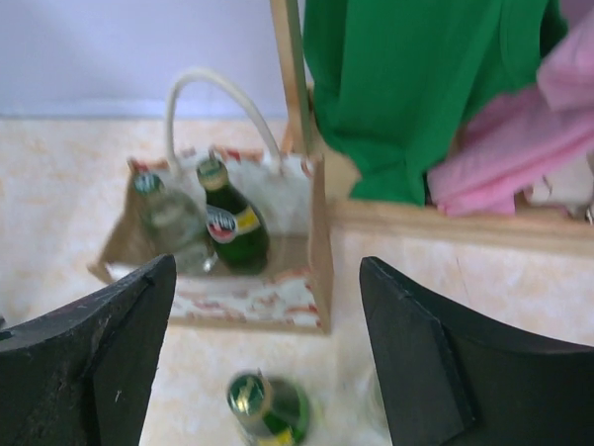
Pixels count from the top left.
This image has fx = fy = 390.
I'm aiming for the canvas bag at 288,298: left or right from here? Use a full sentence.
With respect to the fingers, the canvas bag at 288,298 is located on the right.
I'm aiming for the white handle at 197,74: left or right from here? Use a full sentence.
With respect to the fingers, the white handle at 197,74 is located on the left.
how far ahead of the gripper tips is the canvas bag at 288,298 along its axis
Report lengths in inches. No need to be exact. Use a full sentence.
The forward offset of the canvas bag at 288,298 from the gripper's fingertips along the approach axis is 4 inches.
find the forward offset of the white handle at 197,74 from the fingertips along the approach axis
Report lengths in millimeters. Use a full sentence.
Counting only the direction the gripper points, the white handle at 197,74 is ahead of the jaw tips by 221 millimeters.
